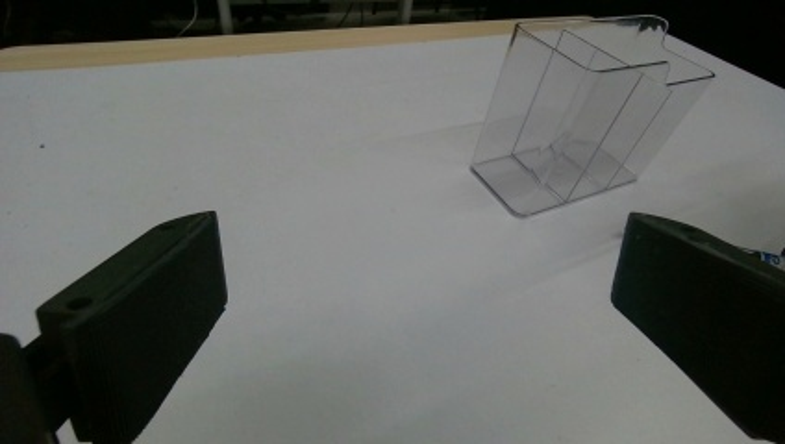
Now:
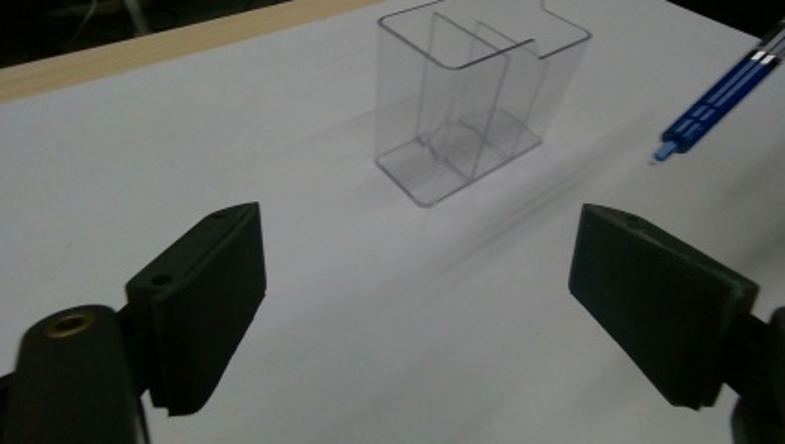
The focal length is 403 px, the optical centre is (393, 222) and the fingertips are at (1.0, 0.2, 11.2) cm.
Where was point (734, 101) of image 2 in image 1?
out of view
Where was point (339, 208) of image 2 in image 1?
[431, 204]
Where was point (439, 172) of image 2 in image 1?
[536, 189]
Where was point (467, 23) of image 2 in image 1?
[594, 43]
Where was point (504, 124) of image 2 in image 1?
[603, 160]
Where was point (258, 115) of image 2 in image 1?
[356, 112]
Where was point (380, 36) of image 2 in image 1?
[514, 38]
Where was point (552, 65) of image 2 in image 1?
[673, 97]
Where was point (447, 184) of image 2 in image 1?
[542, 200]
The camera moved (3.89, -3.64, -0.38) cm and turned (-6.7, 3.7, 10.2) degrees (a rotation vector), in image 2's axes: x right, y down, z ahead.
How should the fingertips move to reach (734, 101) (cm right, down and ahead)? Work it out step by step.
Same point in image 1: out of view, so can't triangulate
Estimated depth ≈ 15.1 cm
Right of the camera = (x − centre x) × depth ÷ focal length = (734 − 393) × 15.1 ÷ 403 = 12.8 cm
Down from the camera = (y − centre y) × depth ÷ focal length = (101 − 222) × 15.1 ÷ 403 = -4.5 cm
From the fingertips = (right, down, depth) − fingertips = (12.8, -4.5, 15.1) − (1.0, 0.2, 11.2) = (11.8, -4.7, 3.9) cm
Would closing now pinch that exact spot? no
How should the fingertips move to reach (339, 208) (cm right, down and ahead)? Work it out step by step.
Same point in image 1: (431, 204)
Lens distortion: small
With the camera's turn undone = (431, 204) rotated by (6.7, -3.7, -10.2) degrees = (397, 152)
Parallax in x = 397 − 339 = 58 px
Pixels from centre = 397 − 393 = 4 px
Depth = (focal length × move right − pixels from centre × move ahead) ÷ parallax = (403 × 3.89 − 4 × (-0.38)) ÷ 58 = (1567.67 − (-1.52)) ÷ 58 = 1569.19 ÷ 58 = 27.1 cm
Right of the camera = (x − centre x) × depth ÷ focal length = (339 − 393) × 27.1 ÷ 403 = -3.6 cm
Down from the camera = (y − centre y) × depth ÷ focal length = (208 − 222) × 27.1 ÷ 403 = -0.9 cm
From the fingertips = (right, down, depth) − fingertips = (-3.6, -0.9, 27.1) − (1.0, 0.2, 11.2) = (-4.6, -1.1, 15.9) cm
Would closing now pinch that exact spot? no
